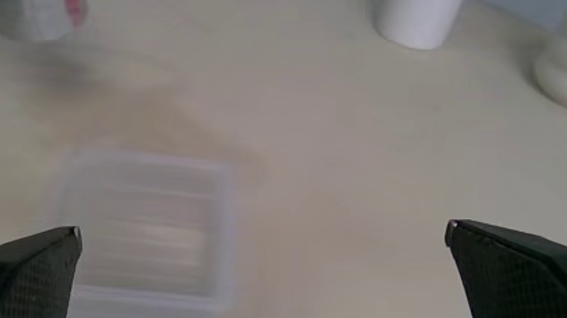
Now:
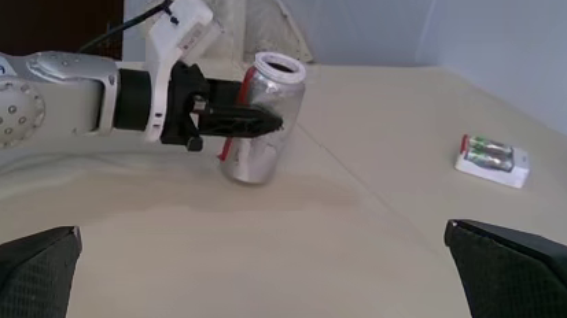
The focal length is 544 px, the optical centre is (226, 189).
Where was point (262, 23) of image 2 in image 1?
out of view
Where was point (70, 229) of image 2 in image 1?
on the gripper
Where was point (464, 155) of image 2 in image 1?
out of view
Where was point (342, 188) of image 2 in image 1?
out of view
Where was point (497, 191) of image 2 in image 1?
out of view
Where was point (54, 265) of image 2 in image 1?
on the gripper
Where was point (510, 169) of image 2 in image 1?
out of view
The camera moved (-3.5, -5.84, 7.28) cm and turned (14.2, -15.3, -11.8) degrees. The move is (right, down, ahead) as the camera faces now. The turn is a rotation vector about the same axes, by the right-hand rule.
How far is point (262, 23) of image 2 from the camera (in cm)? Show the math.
In image 1: out of view, so can't triangulate
Depth by eye ≈ 136.5 cm
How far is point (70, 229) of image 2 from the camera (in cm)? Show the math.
In image 1: it moves with the camera, so can't triangulate
Depth by eye ≈ 9.9 cm
